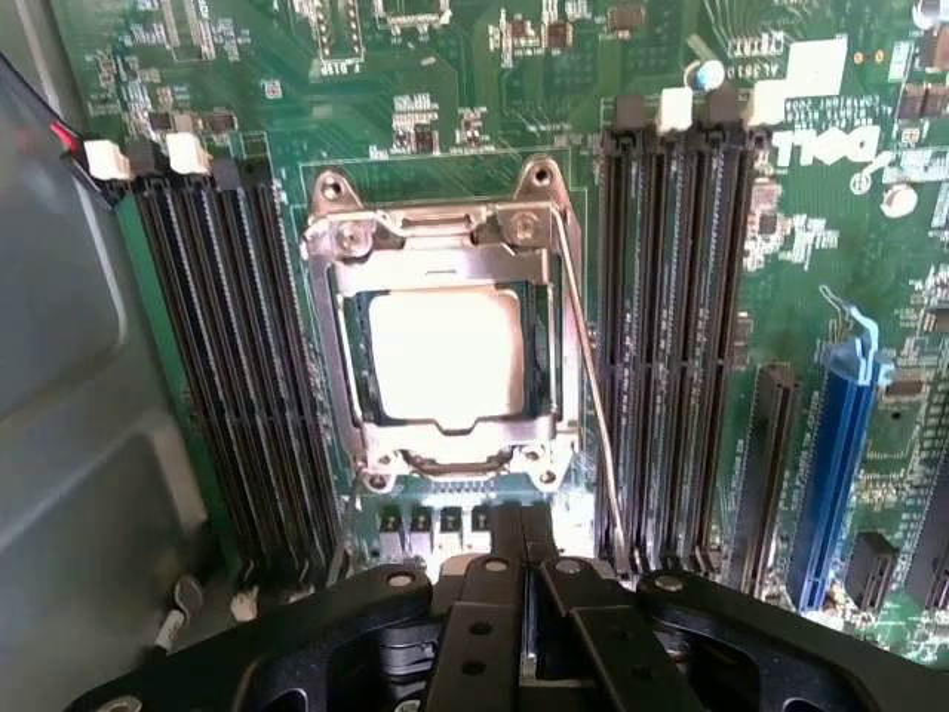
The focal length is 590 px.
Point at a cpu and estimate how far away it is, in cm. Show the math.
Position in the image: (445, 352)
Edge pixels: (373, 364), (523, 354)
Size in the image = sqrt((523 - 373)^2 + (364 - 354)^2) = 150 px
Physical size: about 4.4 cm
Distance from the camera = focal length * physical size / size in the image = 590 * 4.4 / 150 = 17.3 cm
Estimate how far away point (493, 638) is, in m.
0.083
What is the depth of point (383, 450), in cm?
18.4
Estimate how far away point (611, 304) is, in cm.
16.6
